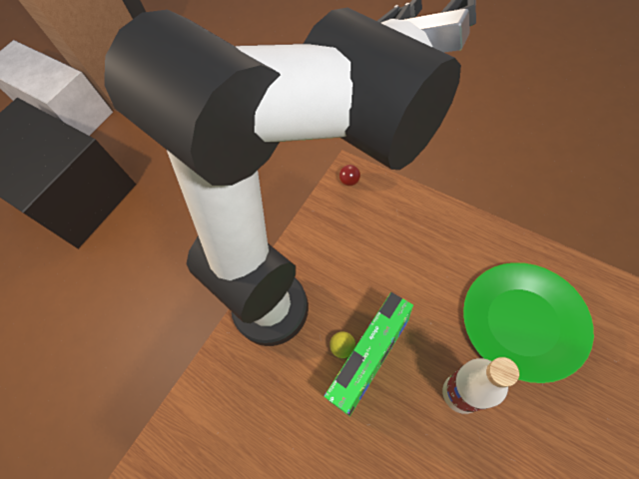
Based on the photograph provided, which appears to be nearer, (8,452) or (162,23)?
(162,23)

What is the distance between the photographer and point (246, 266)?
503 millimetres

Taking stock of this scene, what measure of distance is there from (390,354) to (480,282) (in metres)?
0.20

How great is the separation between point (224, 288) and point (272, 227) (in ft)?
4.32

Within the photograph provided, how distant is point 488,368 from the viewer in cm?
46.0

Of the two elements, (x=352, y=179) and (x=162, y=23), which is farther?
(x=352, y=179)

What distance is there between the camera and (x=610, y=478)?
0.59 m

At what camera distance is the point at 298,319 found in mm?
704

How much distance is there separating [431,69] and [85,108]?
226.9 centimetres

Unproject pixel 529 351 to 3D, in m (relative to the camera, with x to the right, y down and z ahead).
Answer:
(0.340, 0.182, 0.671)

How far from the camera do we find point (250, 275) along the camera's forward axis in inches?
20.30

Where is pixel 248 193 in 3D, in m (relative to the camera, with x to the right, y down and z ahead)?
(-0.071, -0.046, 0.411)

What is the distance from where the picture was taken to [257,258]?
1.661 feet

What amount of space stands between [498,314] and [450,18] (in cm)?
47.8

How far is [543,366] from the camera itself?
65.2 cm

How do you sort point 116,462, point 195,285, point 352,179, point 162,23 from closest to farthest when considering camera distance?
1. point 162,23
2. point 352,179
3. point 116,462
4. point 195,285

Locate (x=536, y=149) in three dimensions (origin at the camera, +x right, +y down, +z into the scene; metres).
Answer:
(0.977, -0.406, 1.863)

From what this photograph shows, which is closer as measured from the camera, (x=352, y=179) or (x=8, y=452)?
(x=352, y=179)

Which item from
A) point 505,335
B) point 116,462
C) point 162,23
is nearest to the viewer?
point 162,23

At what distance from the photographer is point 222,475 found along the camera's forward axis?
64.5 cm

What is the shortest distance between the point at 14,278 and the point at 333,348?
1834mm

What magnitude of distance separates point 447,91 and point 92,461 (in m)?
1.74

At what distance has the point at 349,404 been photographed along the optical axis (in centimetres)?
58.1
